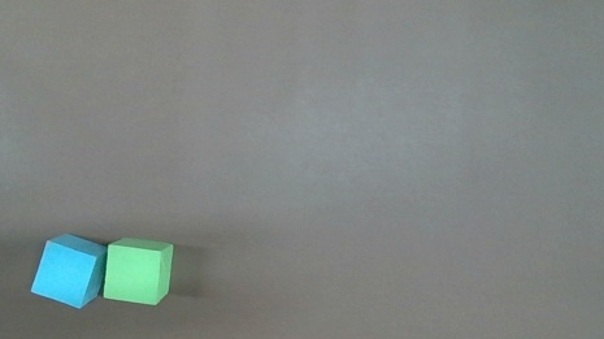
(1) The light blue cube width?
Solution: 71mm
(2) Quick one: is the green block at (x=138, y=266) under 200mm wide?
Solution: yes
(3) From where this photo was taken, how far away is the green block at (x=138, y=266)?
Solution: 547mm
